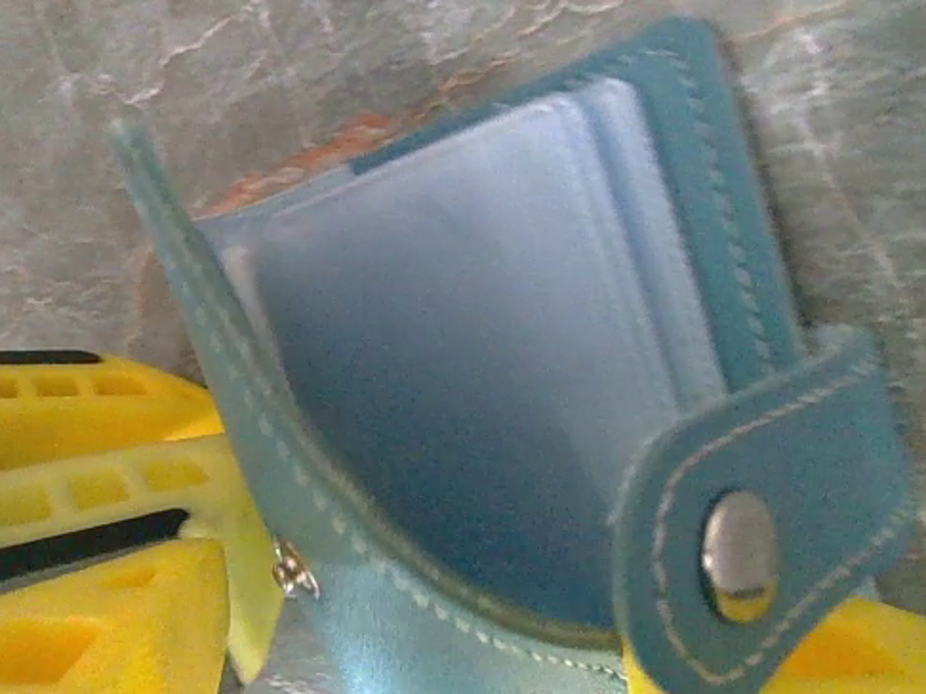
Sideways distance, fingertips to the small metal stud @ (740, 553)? Right by 2.6 cm
